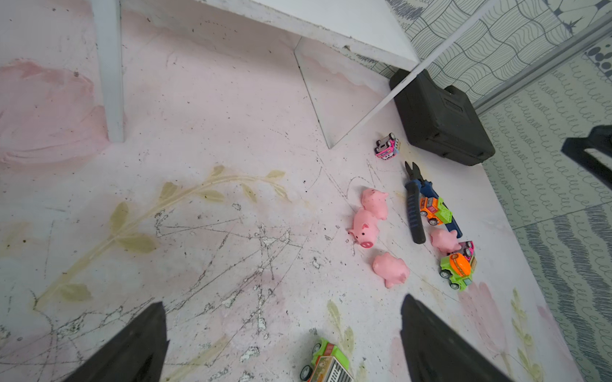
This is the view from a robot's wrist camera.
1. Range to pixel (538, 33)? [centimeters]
60.9 centimeters
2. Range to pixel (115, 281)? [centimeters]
18.7 centimeters
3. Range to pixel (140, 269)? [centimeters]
19.9 centimeters
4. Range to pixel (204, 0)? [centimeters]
14.0 centimeters
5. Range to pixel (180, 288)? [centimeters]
21.0 centimeters
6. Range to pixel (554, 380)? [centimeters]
46.2 centimeters
